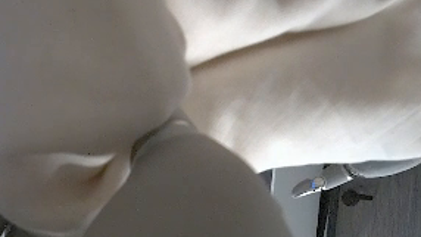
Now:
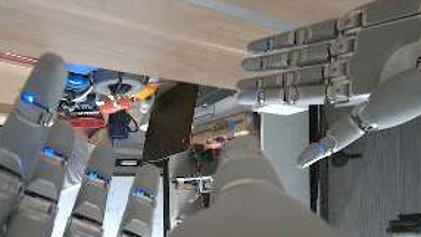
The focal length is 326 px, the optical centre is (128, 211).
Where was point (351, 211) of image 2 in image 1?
out of view
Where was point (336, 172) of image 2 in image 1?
[345, 211]
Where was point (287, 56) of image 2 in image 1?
moved
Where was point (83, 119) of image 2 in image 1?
hidden
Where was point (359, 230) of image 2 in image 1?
out of view
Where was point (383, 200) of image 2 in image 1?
out of view
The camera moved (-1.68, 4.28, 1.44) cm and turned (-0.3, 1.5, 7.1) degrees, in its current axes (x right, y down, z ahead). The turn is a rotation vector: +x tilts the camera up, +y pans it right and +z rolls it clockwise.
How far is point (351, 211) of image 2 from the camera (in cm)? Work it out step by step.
Same point in image 1: out of view, so can't triangulate
Estimated depth ≈ 185.2 cm
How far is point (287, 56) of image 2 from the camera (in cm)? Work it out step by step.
Same point in image 1: it moved, so can't triangulate
Estimated depth ≈ 36.3 cm
